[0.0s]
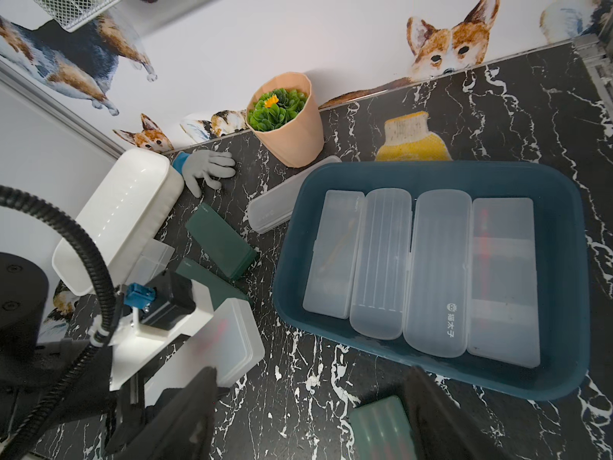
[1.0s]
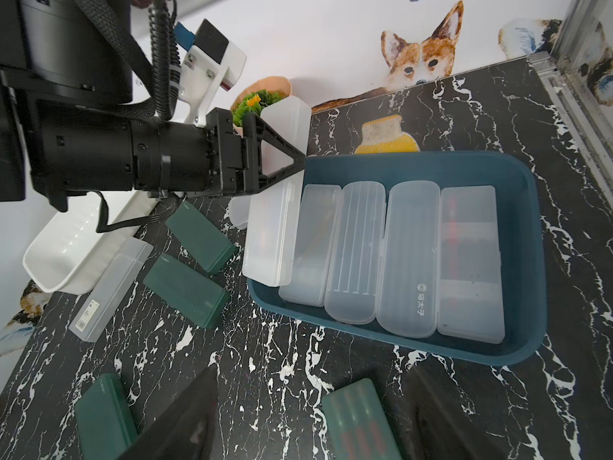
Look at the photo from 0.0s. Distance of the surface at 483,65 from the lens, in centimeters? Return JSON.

{"estimate_cm": 48.2}

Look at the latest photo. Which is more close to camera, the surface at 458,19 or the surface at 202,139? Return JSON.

{"estimate": "surface at 202,139"}

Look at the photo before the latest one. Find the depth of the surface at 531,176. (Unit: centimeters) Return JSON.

{"estimate_cm": 31.4}

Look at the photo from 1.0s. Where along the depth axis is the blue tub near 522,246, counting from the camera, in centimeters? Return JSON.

{"estimate_cm": 29.3}

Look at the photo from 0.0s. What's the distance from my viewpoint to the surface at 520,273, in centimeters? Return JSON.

{"estimate_cm": 30.5}

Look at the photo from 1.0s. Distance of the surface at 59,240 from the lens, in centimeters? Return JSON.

{"estimate_cm": 69.3}

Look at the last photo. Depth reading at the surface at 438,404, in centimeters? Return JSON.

{"estimate_cm": 7.3}

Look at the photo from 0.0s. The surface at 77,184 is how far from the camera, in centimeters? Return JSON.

{"estimate_cm": 75.1}

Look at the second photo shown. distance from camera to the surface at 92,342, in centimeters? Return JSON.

{"estimate_cm": 53.6}

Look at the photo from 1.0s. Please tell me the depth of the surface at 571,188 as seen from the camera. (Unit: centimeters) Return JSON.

{"estimate_cm": 34.8}

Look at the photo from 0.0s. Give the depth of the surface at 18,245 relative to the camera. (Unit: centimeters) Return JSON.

{"estimate_cm": 62.8}

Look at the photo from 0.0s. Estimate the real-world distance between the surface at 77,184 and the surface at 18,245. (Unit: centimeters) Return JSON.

{"estimate_cm": 20.2}

